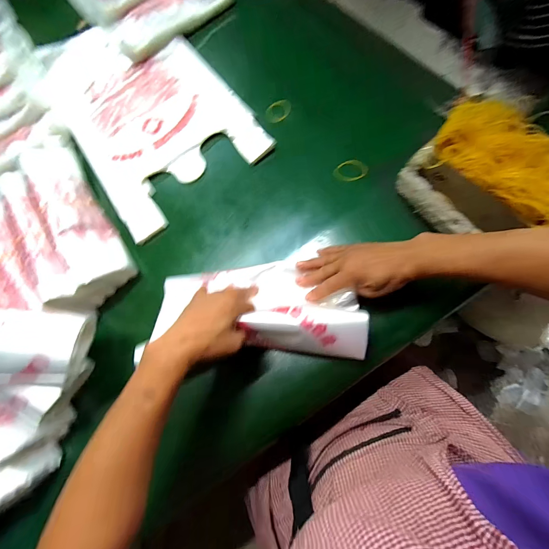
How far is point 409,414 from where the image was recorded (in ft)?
1.307

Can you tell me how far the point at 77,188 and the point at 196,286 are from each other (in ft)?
1.011

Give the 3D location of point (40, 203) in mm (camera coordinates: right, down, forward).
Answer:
(-390, -118, 451)

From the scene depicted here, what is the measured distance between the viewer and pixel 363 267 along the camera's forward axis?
0.330m

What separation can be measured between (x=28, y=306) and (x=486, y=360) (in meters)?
1.202

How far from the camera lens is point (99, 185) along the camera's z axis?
0.516 metres

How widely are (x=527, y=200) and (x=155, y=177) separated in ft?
1.809

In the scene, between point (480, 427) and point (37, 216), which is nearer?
point (480, 427)

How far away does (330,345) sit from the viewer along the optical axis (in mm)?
339

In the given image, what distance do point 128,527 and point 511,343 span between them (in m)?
1.081

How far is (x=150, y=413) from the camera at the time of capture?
25.0 cm

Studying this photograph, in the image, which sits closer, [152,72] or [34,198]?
[34,198]

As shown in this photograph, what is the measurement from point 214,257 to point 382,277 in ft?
0.863

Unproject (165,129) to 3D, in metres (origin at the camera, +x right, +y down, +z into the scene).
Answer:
(-0.217, -0.287, 0.539)

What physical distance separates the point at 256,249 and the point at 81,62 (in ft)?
1.918

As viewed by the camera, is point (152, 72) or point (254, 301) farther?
point (152, 72)

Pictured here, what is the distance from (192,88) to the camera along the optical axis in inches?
22.18

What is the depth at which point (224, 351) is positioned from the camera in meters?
0.305

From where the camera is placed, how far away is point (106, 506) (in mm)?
217

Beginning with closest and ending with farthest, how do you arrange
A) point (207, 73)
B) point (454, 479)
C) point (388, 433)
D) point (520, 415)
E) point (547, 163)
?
point (454, 479), point (547, 163), point (388, 433), point (207, 73), point (520, 415)

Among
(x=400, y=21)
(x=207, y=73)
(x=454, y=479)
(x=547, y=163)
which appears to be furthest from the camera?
(x=207, y=73)

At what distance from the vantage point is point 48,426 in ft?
1.196

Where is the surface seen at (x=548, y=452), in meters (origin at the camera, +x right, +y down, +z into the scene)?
(0.833, 0.542, 0.825)
